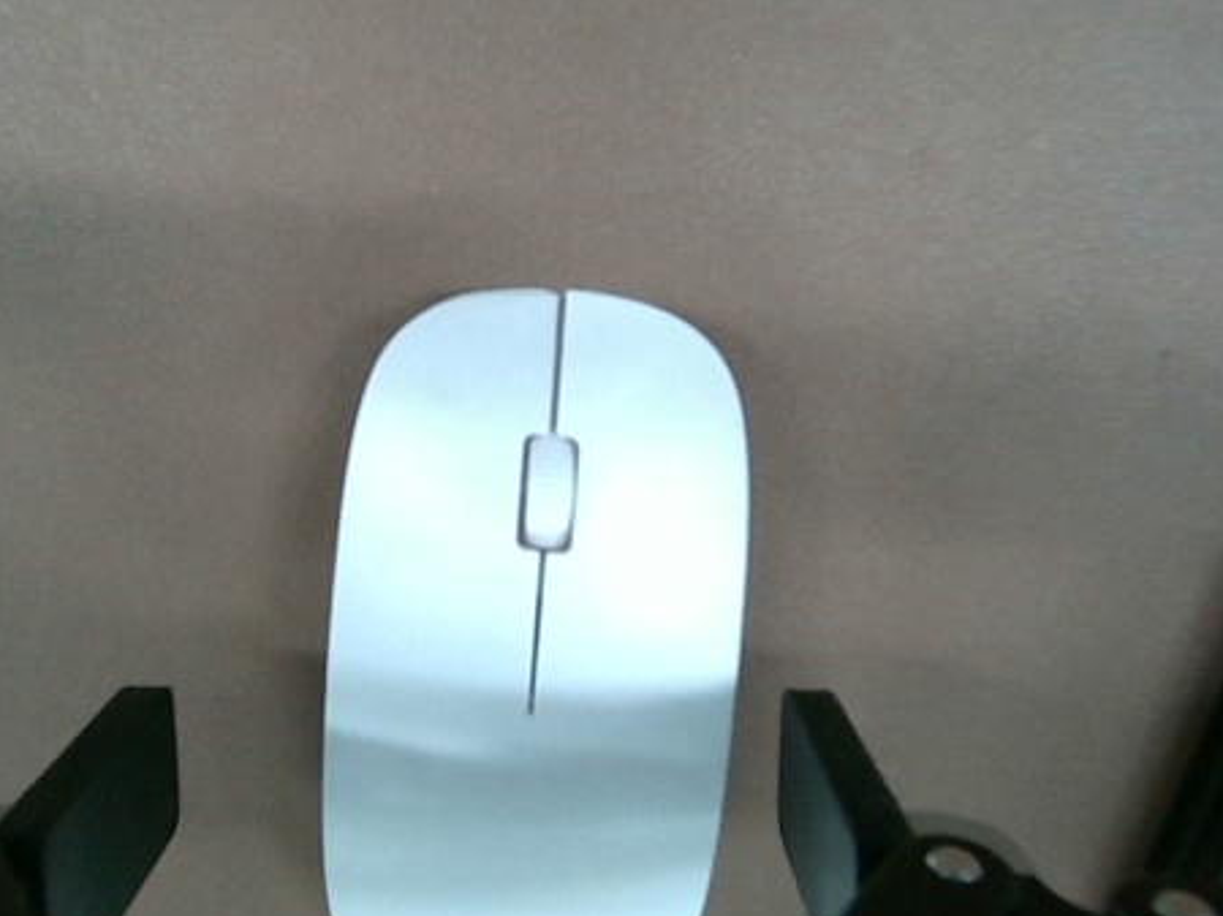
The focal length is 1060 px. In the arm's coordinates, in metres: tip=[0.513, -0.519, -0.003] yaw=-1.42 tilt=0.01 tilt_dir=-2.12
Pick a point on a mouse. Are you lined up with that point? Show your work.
Mouse: pixel (531, 664)
Where the gripper would land: (477, 755)
Error right in the image ≈ 0.009 m
Error up in the image ≈ 0.025 m
Image right, in the arm's axes = (cos(yaw), sin(yaw)) = (cos(-1.42), sin(-1.42)) = (0.150, -0.989)
Image up, in the arm's axes = (-sin(yaw), cos(yaw)) = (0.989, 0.150)
Move = error right × image right + error up × image up = 0.009 × (0.150, -0.989) + 0.025 × (0.989, 0.150) = (0.026, -0.005) m
Target = tip + move = (0.513, -0.519) + (0.026, -0.005) = (0.539, -0.524) m
Distance to move = √(0.026² + (-0.005)²) = 0.026 m
Lined up (within 0.02 m)? 0.026 ≥ 0.02, so no
